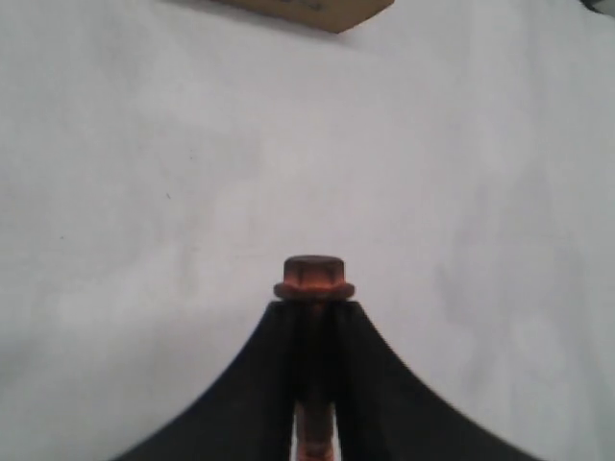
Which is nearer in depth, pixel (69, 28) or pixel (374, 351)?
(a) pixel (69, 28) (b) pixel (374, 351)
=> b
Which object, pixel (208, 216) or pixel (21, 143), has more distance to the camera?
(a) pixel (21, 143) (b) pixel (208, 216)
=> b
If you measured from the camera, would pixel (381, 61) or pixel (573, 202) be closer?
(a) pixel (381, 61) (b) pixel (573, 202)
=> a
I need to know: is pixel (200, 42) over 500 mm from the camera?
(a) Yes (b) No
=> b
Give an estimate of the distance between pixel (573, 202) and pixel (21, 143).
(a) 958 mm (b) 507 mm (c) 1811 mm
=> b
